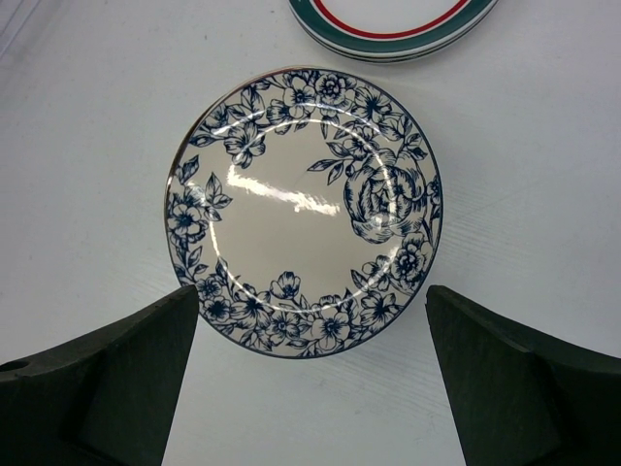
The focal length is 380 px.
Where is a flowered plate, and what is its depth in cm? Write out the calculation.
Pixel: (303, 213)
Edges: (303, 68), (303, 357)
Size in the image = 357 - 68 = 289 px
Real size: about 21.1 cm
Distance from the camera = focal length * real size / size in the image = 380 * 21.1 / 289 = 27.7 cm
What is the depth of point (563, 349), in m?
0.084
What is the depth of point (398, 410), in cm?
32.5
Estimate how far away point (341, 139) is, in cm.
28.6
